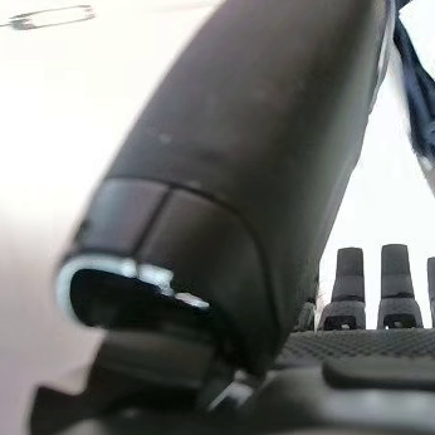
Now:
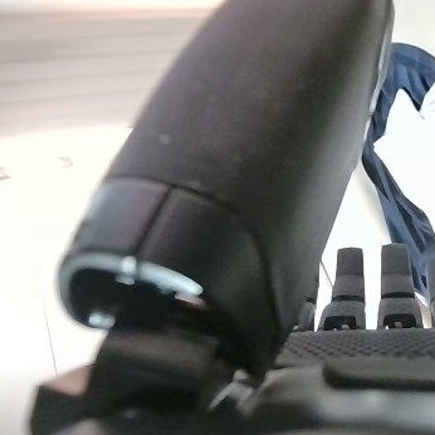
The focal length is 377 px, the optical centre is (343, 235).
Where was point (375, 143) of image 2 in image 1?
[402, 8]
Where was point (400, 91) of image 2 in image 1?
out of view
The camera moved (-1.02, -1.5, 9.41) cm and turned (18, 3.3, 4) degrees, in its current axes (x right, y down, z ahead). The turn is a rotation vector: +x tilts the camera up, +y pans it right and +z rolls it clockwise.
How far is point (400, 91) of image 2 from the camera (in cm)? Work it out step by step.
In image 1: out of view, so can't triangulate
Estimated depth ≈ 45.8 cm
